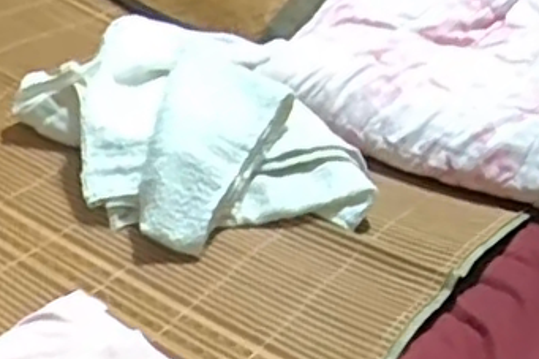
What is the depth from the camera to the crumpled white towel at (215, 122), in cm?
77.0
